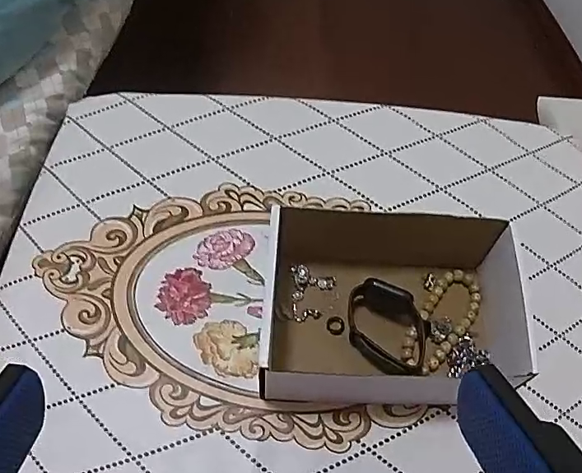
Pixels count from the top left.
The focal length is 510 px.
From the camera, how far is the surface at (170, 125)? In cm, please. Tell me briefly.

Its depth is about 48.7 centimeters.

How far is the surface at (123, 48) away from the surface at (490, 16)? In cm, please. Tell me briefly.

About 113.3 centimeters.

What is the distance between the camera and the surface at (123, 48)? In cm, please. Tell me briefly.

Depth: 124.2 centimeters.

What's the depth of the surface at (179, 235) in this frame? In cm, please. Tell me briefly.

It's about 42.0 centimeters away.

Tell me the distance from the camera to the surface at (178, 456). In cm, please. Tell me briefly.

The depth is 32.3 centimeters.

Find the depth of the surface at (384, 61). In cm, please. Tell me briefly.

126.1 centimeters, roughly.

